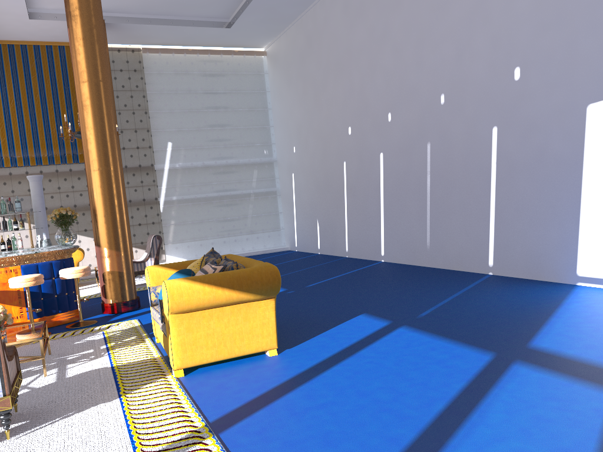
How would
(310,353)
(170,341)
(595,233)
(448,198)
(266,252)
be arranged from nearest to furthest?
(170,341) → (310,353) → (595,233) → (448,198) → (266,252)

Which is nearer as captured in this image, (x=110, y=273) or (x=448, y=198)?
(x=110, y=273)

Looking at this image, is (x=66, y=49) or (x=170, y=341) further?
(x=66, y=49)

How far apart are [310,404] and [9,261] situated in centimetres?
517

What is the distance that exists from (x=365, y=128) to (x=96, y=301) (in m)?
6.03

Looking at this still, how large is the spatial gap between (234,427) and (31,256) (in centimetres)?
499

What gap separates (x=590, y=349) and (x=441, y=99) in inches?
206

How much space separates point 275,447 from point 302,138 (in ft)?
36.3

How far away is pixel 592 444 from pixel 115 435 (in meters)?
2.77

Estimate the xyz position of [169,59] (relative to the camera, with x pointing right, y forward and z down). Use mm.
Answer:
(-3816, 13889, -4587)

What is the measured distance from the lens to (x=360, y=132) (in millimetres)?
10749

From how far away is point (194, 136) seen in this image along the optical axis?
14.2 m

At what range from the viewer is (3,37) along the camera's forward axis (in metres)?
12.2

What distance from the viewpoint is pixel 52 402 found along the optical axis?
13.3ft

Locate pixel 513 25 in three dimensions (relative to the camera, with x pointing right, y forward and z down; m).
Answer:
(2.65, 6.88, -2.72)

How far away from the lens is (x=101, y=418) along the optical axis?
3622 millimetres

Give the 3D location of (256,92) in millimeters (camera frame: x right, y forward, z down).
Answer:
(-1607, 14898, -3963)

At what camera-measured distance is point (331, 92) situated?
461 inches

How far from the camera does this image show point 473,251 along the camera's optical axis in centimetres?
810

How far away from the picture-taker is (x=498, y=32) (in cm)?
714

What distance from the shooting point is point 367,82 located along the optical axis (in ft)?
33.7

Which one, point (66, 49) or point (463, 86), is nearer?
point (463, 86)

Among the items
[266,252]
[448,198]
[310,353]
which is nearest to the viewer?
[310,353]
